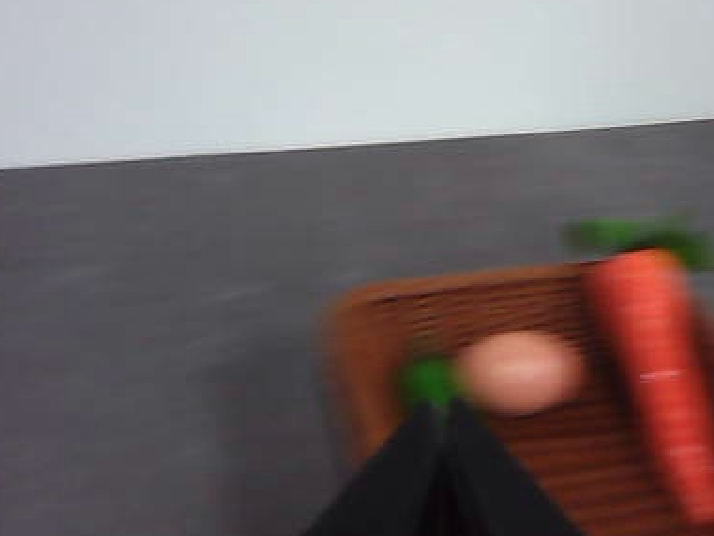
Of pixel 588,177 and pixel 324,353, the more distant from the viewpoint is pixel 588,177.
Of the pair pixel 476,508 and pixel 10,438, the one farther out is pixel 10,438.
Relative to the camera, pixel 17,141 sits at a depth of seventy centimetres.
When pixel 267,402 and pixel 19,213 are compared by distance to the camera, the closer is pixel 267,402.
The distance from pixel 19,213 to pixel 10,438 is twenty-four centimetres.
The real-world distance between pixel 324,353 and pixel 476,508 is approximately forty-three centimetres.
